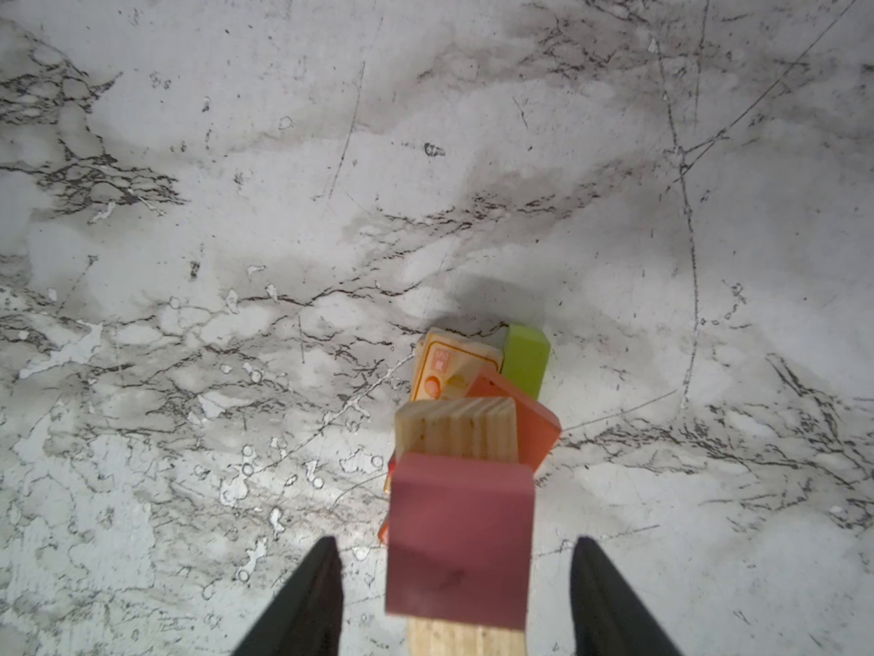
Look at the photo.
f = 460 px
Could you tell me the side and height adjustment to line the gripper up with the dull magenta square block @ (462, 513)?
0.1 inches right / 0.3 inches up
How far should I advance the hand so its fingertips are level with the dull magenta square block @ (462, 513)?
0.2 inches
